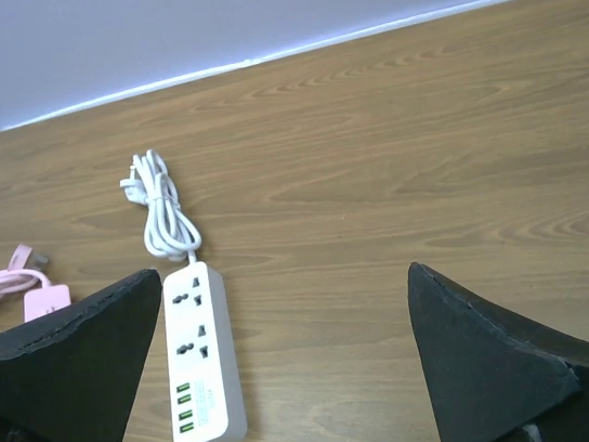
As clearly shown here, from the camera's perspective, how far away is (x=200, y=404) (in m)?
0.331

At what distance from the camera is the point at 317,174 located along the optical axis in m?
0.449

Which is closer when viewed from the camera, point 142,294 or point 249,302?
point 142,294

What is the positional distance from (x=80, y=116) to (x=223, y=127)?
32.2 centimetres

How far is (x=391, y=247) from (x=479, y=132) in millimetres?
141

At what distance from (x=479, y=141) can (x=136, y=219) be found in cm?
39.3

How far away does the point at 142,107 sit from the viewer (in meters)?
0.658

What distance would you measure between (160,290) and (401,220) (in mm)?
274

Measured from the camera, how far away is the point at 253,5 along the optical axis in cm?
55.1

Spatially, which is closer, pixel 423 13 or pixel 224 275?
pixel 224 275

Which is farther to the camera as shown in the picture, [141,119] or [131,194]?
[141,119]

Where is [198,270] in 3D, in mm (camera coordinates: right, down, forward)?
(-90, 46, 402)

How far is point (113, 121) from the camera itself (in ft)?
2.198

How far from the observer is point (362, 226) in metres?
0.395

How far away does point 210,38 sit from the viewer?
0.603 m

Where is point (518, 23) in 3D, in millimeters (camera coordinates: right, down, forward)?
(240, -212, 453)

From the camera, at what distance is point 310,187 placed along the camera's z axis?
0.444 metres

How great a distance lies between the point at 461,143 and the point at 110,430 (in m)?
0.378

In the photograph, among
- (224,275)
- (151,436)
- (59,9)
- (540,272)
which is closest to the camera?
(540,272)

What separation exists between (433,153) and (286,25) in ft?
0.962

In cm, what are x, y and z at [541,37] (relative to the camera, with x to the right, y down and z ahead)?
(25.3, -18.8, 43.1)

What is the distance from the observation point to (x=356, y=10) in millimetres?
537

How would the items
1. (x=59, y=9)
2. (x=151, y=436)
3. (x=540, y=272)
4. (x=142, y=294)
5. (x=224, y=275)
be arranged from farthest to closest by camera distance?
(x=59, y=9), (x=224, y=275), (x=151, y=436), (x=540, y=272), (x=142, y=294)
